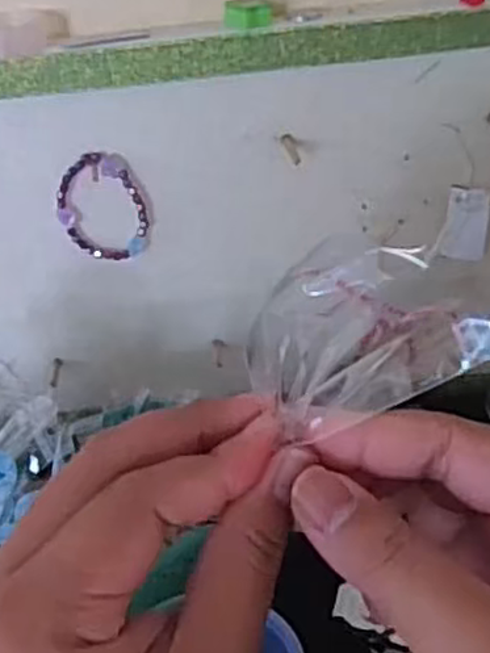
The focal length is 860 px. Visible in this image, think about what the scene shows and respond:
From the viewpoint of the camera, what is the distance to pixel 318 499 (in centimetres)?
22.4

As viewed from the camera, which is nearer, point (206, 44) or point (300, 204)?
point (206, 44)

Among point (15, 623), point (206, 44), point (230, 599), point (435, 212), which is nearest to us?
point (15, 623)

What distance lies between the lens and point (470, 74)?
0.597 m

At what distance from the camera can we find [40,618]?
19.6 centimetres

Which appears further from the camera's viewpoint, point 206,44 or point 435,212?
point 435,212

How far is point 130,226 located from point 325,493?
0.429 m

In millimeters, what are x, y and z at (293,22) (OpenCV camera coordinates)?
(32, -203, 582)

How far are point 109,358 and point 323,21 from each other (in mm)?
304

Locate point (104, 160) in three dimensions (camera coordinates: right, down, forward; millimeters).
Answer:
(-99, -116, 601)

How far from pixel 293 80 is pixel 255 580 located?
441mm

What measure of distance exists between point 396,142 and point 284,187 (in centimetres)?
8.7

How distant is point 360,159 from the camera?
0.614 metres

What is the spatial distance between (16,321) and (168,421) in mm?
464

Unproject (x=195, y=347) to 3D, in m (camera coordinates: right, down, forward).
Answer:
(-0.041, 0.017, 0.704)

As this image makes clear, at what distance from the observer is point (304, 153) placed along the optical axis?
2.044ft

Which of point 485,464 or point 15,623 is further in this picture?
point 485,464

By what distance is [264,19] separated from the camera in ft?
1.891

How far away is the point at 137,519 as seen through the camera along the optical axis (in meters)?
0.210

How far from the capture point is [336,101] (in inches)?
23.59

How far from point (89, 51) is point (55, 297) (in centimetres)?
19.8

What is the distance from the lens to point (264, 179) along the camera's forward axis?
64.3cm

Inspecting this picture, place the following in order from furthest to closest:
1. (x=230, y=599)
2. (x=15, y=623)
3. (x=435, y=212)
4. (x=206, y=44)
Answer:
(x=435, y=212)
(x=206, y=44)
(x=230, y=599)
(x=15, y=623)
